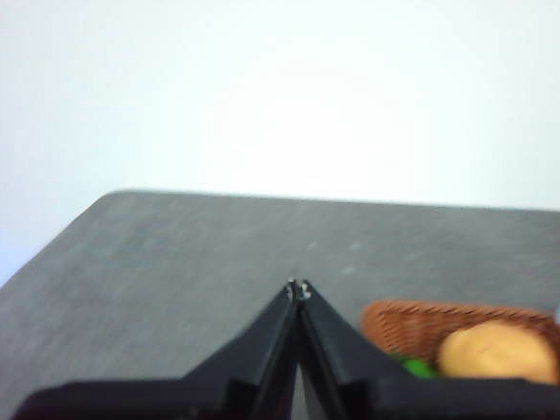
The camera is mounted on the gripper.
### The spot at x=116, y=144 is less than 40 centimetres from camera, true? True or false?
false

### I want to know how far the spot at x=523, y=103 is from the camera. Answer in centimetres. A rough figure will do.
74 centimetres

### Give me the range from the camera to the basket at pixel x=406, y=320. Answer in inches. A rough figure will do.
17 inches

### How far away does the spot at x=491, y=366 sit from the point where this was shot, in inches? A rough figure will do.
14 inches

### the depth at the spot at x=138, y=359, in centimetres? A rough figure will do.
43 centimetres

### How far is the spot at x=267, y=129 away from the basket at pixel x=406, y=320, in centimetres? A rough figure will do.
45 centimetres

